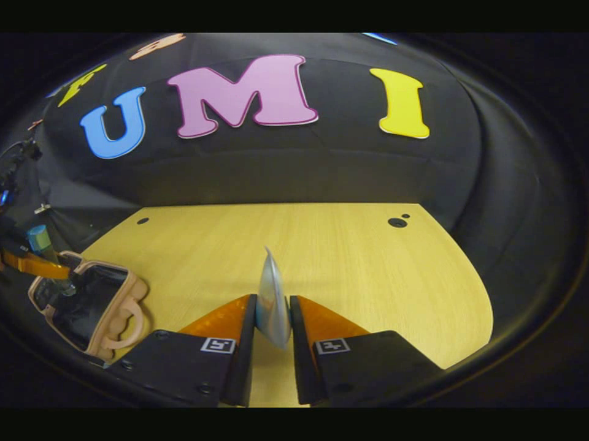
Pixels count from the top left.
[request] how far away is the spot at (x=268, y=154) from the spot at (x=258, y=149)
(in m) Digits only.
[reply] 0.033
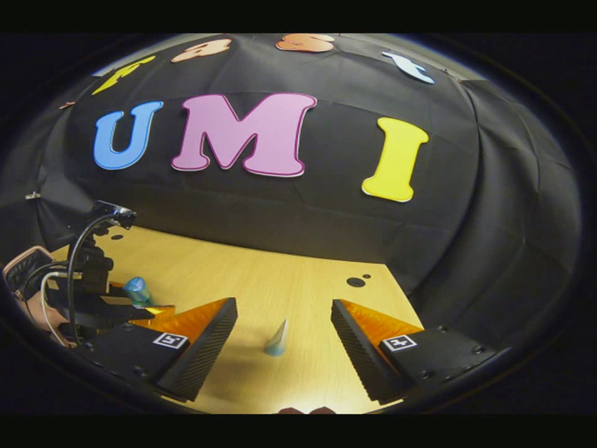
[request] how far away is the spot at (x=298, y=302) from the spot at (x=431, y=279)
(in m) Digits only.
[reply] 0.647
